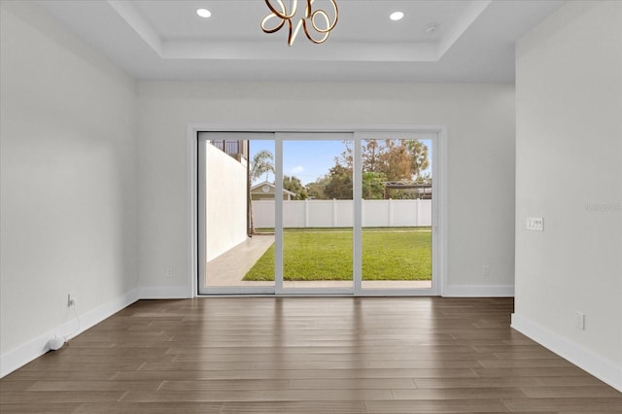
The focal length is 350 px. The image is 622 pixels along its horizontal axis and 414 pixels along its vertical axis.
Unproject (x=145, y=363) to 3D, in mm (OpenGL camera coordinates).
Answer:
(-1227, -1162, -2627)

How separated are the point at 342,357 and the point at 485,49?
3268 millimetres

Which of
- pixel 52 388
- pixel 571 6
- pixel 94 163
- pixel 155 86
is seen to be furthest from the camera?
pixel 155 86

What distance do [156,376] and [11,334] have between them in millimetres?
1119

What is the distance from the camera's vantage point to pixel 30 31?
8.94ft

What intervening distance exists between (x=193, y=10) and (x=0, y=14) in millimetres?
1411

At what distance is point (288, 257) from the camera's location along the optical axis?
15.2ft

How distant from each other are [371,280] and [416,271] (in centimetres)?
60

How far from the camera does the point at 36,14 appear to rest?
279 centimetres

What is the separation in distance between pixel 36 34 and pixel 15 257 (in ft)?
5.67

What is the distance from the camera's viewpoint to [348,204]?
4629 millimetres

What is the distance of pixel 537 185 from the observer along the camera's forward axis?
3.09 meters

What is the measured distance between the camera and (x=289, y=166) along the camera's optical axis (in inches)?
183

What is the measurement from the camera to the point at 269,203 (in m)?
4.67

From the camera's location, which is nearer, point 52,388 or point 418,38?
point 52,388

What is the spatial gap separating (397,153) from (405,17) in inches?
66.5

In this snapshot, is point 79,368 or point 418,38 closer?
point 79,368

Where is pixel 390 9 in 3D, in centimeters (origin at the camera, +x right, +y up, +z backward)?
(72, 180, -322)

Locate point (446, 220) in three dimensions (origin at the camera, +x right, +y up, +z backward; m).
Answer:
(1.72, -0.17, -4.50)

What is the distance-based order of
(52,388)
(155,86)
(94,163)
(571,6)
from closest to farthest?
(52,388)
(571,6)
(94,163)
(155,86)

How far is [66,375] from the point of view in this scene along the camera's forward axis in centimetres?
246

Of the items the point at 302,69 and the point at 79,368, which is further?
the point at 302,69

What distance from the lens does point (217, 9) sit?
3219 mm
